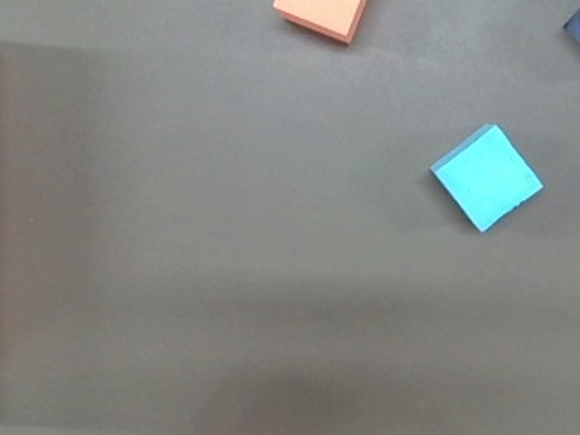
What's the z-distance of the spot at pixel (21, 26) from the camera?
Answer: About 24.4 inches from the camera.
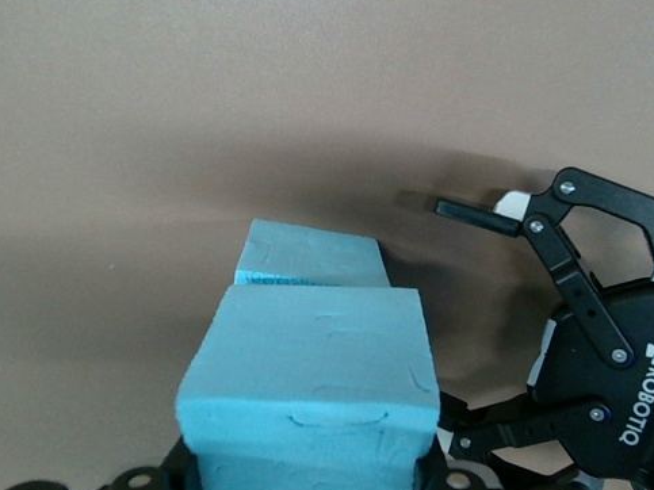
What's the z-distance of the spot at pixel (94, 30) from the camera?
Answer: About 8.5 inches from the camera.
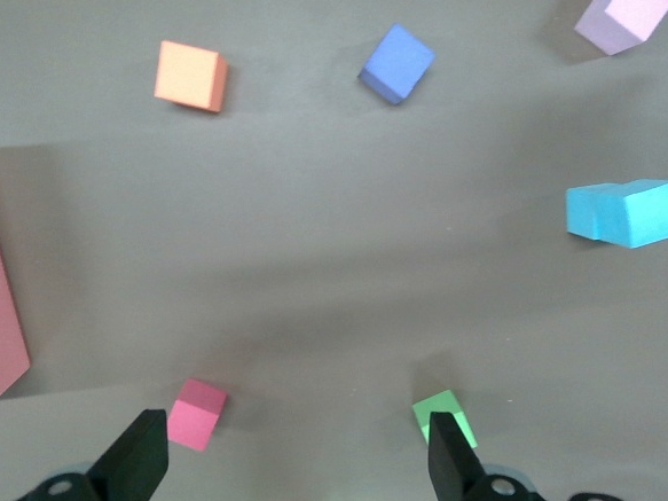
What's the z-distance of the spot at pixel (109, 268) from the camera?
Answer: About 22.9 inches from the camera.
